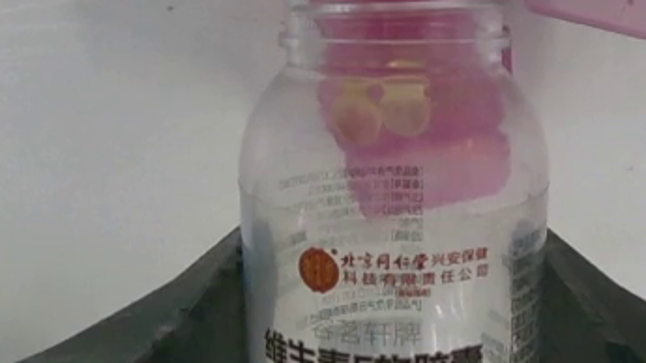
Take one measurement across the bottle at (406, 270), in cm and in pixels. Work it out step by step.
Actual size ≈ 4.6 cm
Opposite edges: (246, 270), (540, 270)
Apparent size = 540 - 246 = 294 px
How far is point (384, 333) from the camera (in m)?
0.103
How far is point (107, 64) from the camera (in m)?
0.162
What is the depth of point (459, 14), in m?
0.104
